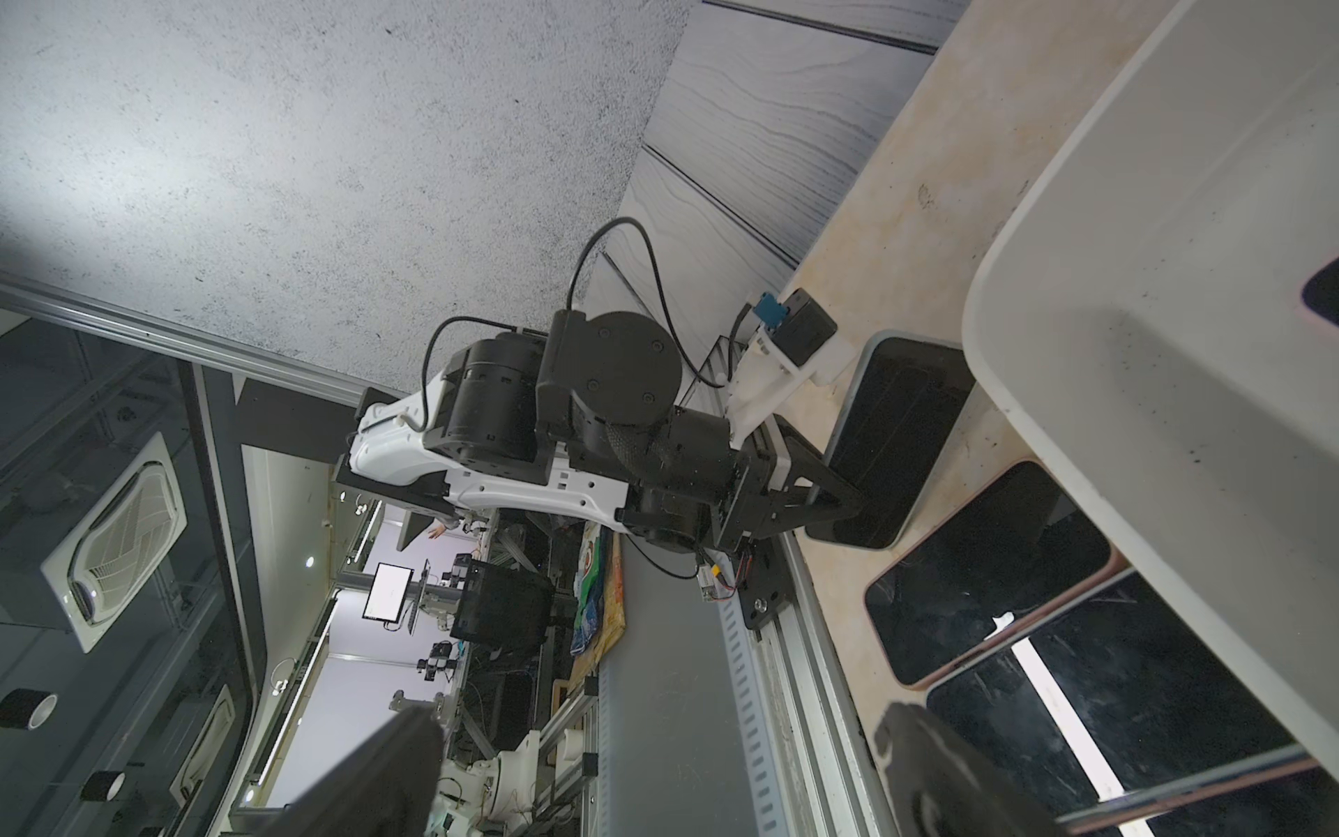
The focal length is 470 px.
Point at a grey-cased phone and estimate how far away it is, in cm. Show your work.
Position in the image: (897, 436)
Endpoints: (851, 547), (929, 338)
Apparent span = √((929 − 851)² + (547 − 338)²) = 223 px
Physical span ≈ 14.4 cm
Depth = focal length × physical span / apparent span = 470 × 14.4 / 223 = 30.3 cm
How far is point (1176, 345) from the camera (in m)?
0.23
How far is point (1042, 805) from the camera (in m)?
0.23
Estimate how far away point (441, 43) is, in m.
0.46
